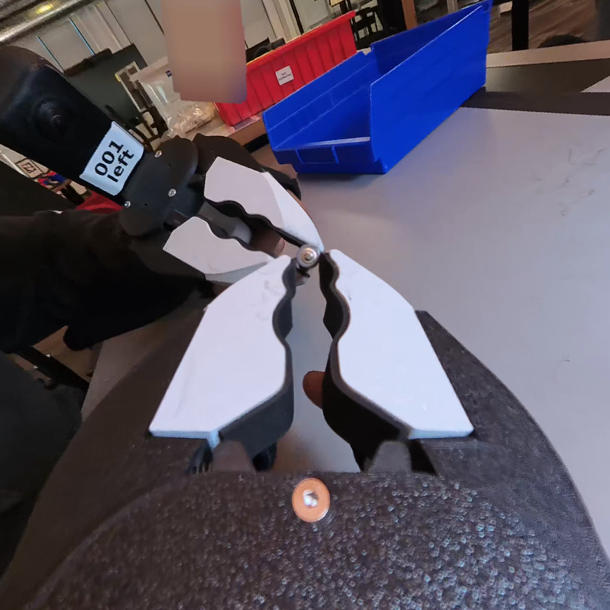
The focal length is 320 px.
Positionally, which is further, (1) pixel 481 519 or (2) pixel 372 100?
(2) pixel 372 100

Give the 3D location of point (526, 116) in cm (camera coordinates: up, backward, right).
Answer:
(21.8, -33.7, 25.4)

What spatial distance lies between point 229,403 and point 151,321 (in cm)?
32.0

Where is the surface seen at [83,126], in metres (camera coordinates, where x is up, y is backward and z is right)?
(0.098, -0.165, -0.120)

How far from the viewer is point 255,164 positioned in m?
0.170

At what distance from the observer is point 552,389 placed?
0.153m

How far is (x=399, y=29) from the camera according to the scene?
8.867 ft

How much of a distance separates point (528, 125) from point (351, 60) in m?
0.343

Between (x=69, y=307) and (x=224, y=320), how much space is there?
370 mm

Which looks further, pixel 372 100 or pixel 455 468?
pixel 372 100

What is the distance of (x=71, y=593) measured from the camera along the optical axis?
0.147 feet

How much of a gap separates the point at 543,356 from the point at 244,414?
16.6 centimetres

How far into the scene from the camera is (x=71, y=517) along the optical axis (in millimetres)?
55

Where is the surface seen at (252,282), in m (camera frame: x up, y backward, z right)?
(0.009, -0.107, -0.018)

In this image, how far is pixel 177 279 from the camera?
1.176 ft

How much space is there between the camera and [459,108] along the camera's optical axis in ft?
1.415

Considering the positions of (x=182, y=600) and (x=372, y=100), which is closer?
(x=182, y=600)

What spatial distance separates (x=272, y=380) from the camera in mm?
75

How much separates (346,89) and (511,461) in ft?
2.033

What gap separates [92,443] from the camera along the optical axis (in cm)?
6.5

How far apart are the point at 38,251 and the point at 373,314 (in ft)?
1.307
